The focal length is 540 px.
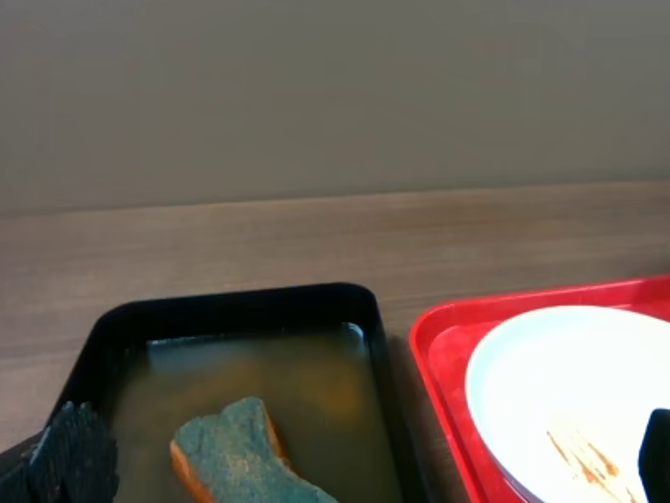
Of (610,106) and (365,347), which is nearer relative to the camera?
(365,347)

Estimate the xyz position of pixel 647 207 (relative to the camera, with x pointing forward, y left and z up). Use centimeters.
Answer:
(55.7, -34.4, 4.8)

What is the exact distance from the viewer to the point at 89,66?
21.37 inches

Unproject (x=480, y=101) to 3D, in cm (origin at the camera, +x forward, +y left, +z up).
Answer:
(57.8, -16.1, 16.6)

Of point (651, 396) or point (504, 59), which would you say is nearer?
point (651, 396)

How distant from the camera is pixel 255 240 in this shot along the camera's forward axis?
1.758 ft

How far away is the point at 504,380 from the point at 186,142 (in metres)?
0.42

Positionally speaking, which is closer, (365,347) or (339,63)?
(365,347)

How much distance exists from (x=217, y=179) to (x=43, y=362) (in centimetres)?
27.8

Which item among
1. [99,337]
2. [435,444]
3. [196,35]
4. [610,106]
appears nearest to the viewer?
[435,444]

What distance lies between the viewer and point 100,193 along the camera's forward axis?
0.61 meters

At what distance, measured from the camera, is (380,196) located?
0.61 meters

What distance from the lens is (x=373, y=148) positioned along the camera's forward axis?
600mm

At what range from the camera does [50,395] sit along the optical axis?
363 mm

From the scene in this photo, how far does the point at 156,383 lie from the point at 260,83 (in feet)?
1.09

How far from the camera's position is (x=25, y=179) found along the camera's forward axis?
23.53 inches

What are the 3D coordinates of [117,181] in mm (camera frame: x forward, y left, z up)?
(604, 238, 77)

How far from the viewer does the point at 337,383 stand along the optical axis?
34.8cm

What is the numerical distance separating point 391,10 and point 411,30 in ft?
0.09

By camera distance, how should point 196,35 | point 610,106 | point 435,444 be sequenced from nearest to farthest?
1. point 435,444
2. point 196,35
3. point 610,106

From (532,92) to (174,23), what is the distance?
38.0 cm

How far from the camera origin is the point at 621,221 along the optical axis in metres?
0.53

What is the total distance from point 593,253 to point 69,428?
0.48 metres
